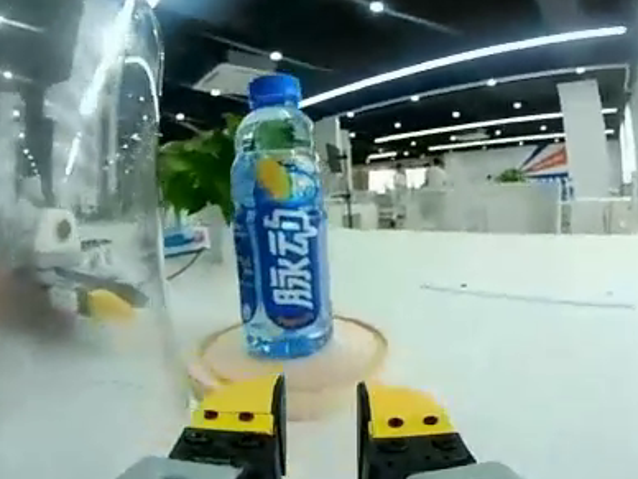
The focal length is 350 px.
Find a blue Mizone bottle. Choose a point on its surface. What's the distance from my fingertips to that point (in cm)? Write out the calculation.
Where the fingertips would meet: at (351, 354), depth ≈ 12.8 cm
Blue Mizone bottle: at (282, 226), depth ≈ 23.0 cm
Ahead = object depth − fingertip depth = 23.0 − 12.8 = 10.2 cm
Right of the fingertips ≈ -3.8 cm
Down from the fingertips ≈ -4.6 cm
Total distance = √(ahead² + right² + down²) = √(10.2² + (-3.8)² + (-4.6)²) = 11.8 cm
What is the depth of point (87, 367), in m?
0.222
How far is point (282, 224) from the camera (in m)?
0.230
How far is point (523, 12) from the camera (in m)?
2.644
